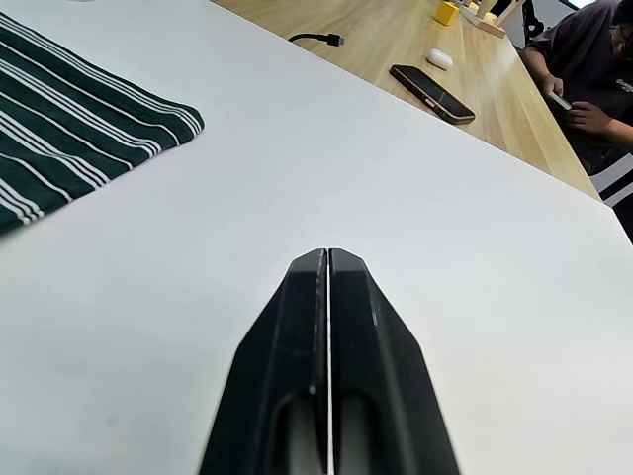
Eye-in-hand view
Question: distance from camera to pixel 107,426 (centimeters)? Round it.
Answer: 11 centimeters

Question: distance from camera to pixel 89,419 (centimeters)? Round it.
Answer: 11 centimeters

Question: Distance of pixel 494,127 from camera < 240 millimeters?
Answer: No

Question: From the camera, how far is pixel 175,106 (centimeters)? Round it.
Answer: 24 centimeters

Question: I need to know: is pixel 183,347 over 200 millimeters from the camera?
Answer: No

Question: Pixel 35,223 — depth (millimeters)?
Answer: 146 millimeters

